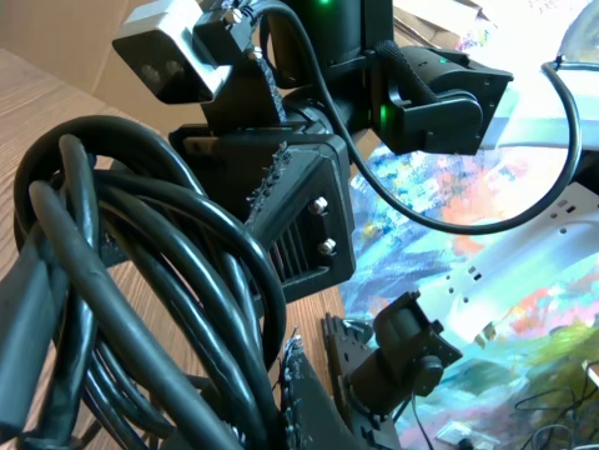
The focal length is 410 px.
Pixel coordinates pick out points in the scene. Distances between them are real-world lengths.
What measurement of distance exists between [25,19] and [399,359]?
903 mm

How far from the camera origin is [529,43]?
2.809 feet

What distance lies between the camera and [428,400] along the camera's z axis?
57.09 inches

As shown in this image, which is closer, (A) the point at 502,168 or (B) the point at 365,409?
(B) the point at 365,409

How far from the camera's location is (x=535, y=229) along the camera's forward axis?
41.1 cm

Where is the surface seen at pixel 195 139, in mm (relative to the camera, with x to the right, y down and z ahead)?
(-55, -45, 210)

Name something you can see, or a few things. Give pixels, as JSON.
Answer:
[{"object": "cables", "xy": [169, 250]}]

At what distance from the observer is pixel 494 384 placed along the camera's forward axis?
1.424 m

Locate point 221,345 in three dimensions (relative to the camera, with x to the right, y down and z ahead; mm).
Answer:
(-16, 24, 81)

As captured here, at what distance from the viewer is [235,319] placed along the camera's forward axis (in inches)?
3.25

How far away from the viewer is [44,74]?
0.787 m

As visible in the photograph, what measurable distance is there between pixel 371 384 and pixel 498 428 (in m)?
1.351

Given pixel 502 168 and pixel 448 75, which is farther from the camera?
pixel 502 168

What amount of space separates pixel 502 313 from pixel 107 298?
1.467 ft

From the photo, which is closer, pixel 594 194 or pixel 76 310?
pixel 76 310

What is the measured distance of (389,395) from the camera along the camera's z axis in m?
0.465

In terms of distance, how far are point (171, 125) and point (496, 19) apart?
2.290 ft

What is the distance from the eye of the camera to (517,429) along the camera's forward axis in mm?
1532
